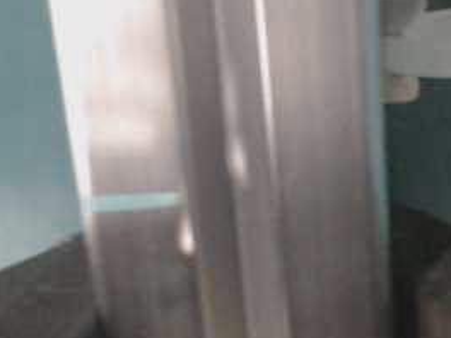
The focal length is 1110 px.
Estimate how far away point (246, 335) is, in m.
0.119
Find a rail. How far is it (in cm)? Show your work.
Position in the image: (217, 93)
Opposite edges: (72, 155), (381, 138)
Size in pixels = √((381 − 72)² + (155 − 138)²) = 309 px
True size ≈ 3.1 cm
Distance = focal length × true size / size in pixels = 1110 × 3.1 / 309 = 11.1 cm
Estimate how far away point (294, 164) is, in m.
0.113
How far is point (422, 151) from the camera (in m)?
0.163
